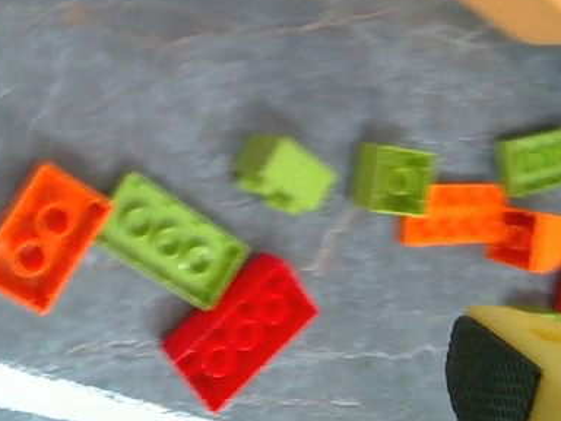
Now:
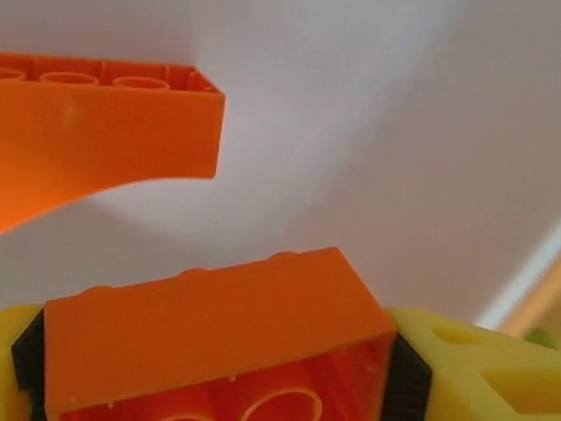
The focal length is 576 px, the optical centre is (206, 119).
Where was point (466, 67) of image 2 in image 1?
out of view
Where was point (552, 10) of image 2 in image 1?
out of view
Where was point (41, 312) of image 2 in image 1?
on the gripper
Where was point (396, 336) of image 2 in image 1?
on the gripper
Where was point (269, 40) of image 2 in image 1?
out of view
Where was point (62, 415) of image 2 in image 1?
on the gripper
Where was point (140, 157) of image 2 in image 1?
out of view
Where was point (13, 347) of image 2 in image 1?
on the gripper
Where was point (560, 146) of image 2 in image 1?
out of view
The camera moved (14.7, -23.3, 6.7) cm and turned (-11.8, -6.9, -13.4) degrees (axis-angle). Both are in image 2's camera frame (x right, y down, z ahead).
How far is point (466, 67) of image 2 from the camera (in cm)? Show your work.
Match in image 1: out of view, so can't triangulate
Estimated depth ≈ 16.5 cm
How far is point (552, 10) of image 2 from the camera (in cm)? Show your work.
Match in image 1: out of view, so can't triangulate
Estimated depth ≈ 16.6 cm
